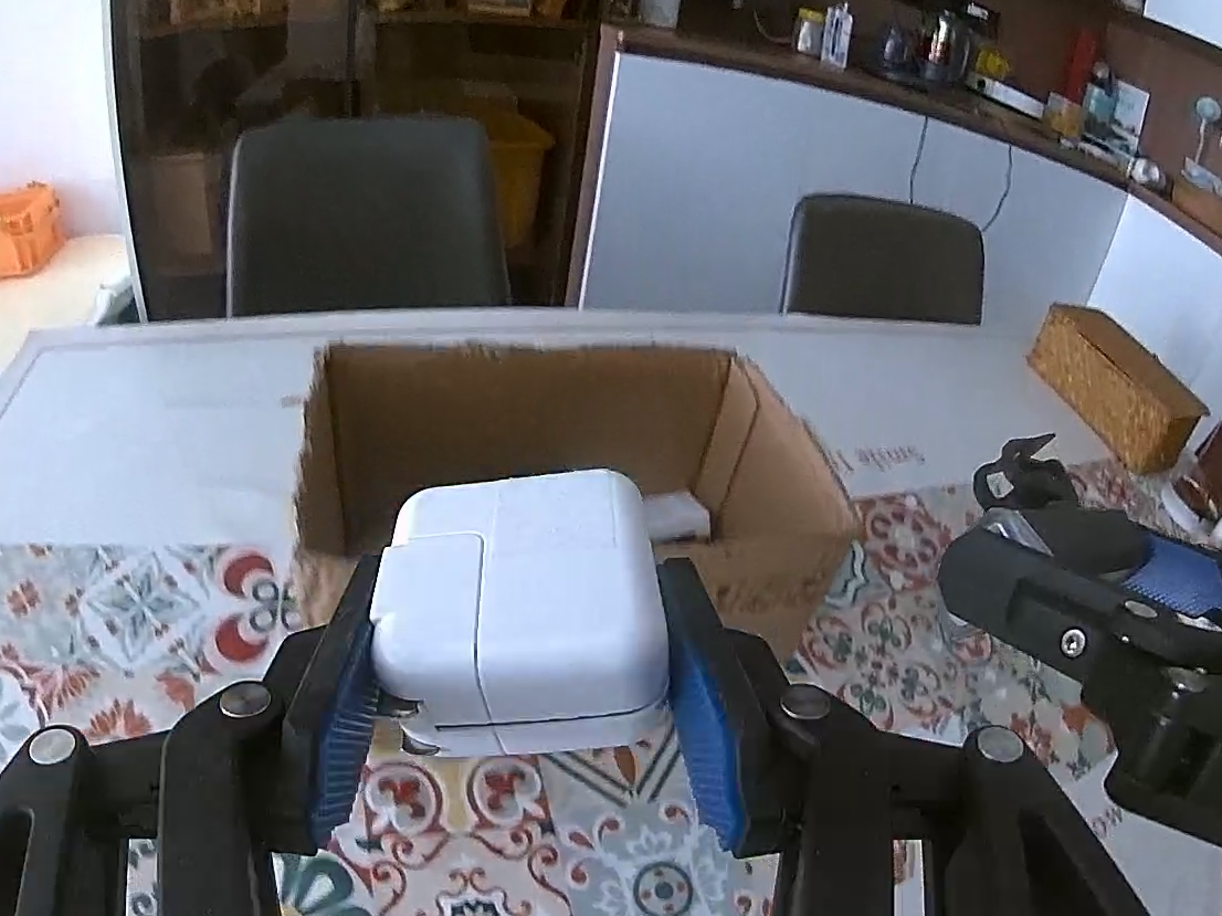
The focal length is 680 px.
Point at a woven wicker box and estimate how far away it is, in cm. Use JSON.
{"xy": [1093, 381], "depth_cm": 63.1}
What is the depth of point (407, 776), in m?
0.30
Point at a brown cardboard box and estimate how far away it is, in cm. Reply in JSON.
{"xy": [399, 421], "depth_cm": 36.3}
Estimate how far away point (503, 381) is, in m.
0.36
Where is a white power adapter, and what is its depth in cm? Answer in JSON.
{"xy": [516, 596], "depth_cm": 8.9}
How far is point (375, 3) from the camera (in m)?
0.97
